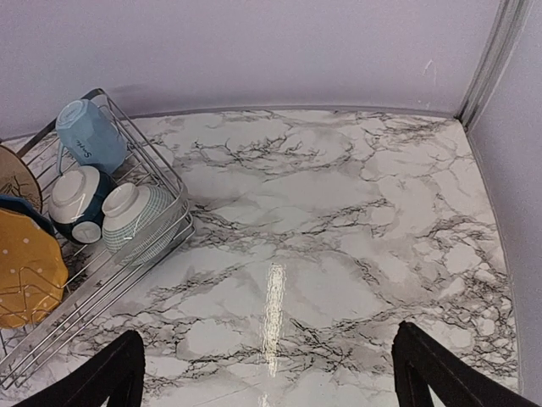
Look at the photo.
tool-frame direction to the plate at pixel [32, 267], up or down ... Down
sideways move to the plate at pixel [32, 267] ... Left 11.6 inches
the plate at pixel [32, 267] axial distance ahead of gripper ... 6.2 inches
